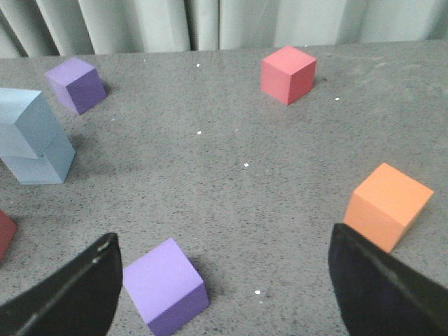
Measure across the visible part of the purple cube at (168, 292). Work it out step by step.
Physical size ≈ 8.0 cm
Endpoints: (143, 256), (188, 321)
Apparent size = √((188 - 143)² + (321 - 256)²) = 79 px
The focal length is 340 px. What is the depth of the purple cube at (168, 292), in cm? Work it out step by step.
Depth = focal length × physical size / apparent size = 340 × 8.0 / 79 = 34.4 cm
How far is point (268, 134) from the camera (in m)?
0.525
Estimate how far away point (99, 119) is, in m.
0.572
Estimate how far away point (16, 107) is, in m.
0.406
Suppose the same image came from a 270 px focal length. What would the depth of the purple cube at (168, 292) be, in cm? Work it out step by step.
Depth = focal length × physical size / apparent size = 270 × 8.0 / 79 = 27.3 cm
